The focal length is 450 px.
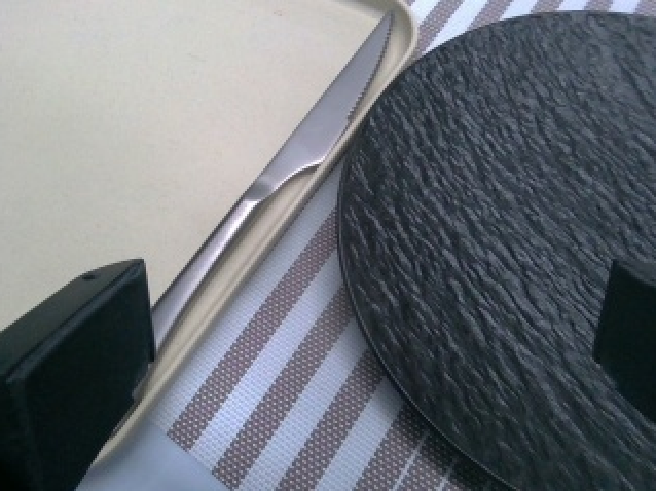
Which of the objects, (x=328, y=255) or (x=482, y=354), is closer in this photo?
(x=482, y=354)

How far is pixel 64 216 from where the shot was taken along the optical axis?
0.207 m

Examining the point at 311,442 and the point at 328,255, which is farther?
the point at 328,255

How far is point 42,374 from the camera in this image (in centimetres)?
5.9

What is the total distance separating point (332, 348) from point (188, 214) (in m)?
0.089

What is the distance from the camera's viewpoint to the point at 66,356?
0.064m

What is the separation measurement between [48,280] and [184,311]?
0.213 ft

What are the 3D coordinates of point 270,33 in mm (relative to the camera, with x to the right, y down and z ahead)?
(-31, -115, 241)

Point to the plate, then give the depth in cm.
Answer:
[554,227], 17.9 cm

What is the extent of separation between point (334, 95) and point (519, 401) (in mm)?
158

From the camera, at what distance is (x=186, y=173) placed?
212 millimetres

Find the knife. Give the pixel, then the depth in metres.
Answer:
[235,227], 0.198 metres

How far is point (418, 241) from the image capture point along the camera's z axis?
0.176m

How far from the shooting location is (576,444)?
14.6 cm

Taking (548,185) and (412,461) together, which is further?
(548,185)

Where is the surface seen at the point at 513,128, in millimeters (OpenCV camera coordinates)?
(81, -52, 195)

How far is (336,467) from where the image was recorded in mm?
161

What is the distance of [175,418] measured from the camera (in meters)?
0.171
